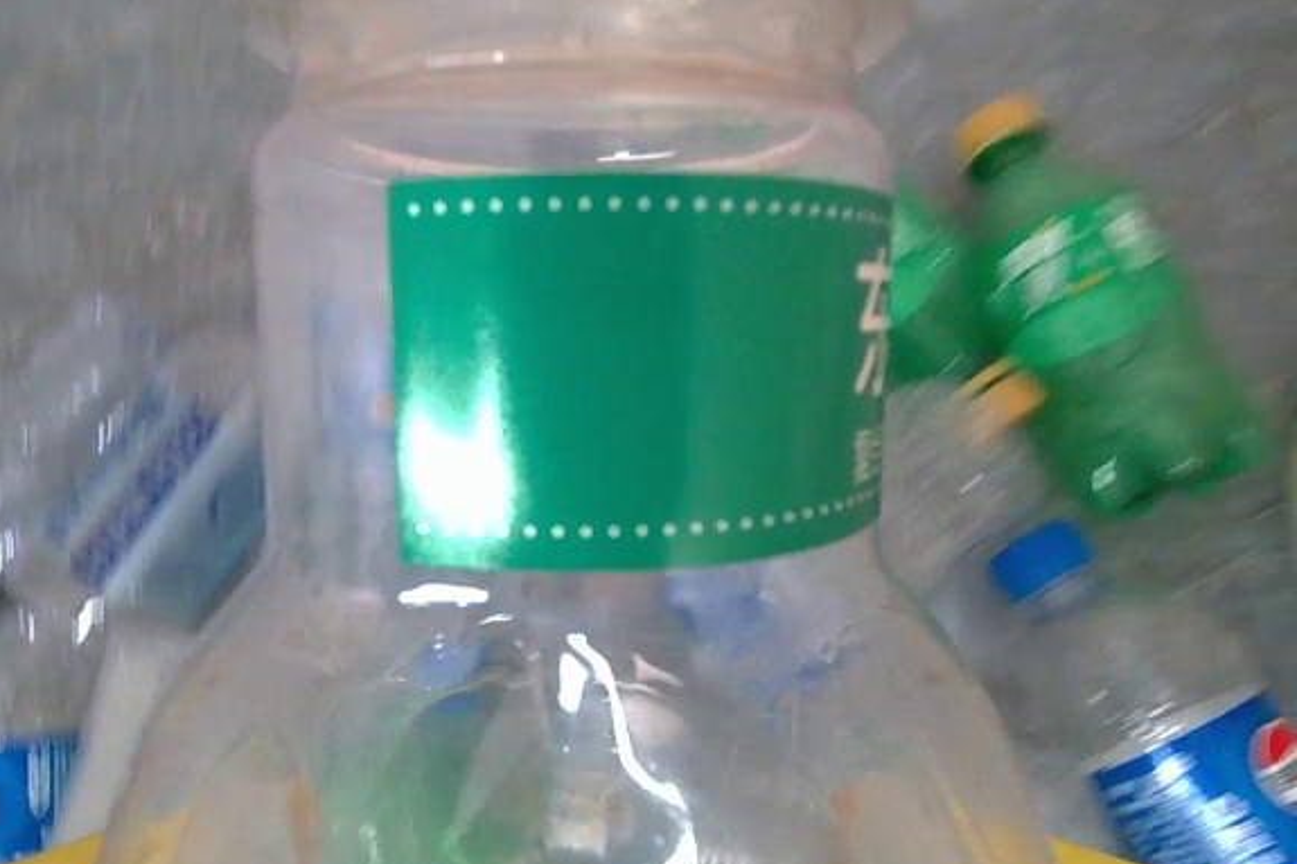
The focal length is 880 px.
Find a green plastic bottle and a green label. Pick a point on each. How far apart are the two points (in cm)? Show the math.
Green plastic bottle: pixel (1149, 416), depth ≈ 27.8 cm
Green label: pixel (1083, 276), depth ≈ 29.0 cm
Offset across the image ≈ 4.9 cm
Depth offset = 29.0 − 27.8 = 1.2 cm
Total distance = √(offset across the image² + depth offset²) = √(4.9² + 1.2²) = 5.0 cm
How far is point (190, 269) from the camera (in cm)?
42.7
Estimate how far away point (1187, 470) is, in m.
0.274
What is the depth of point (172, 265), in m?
0.430
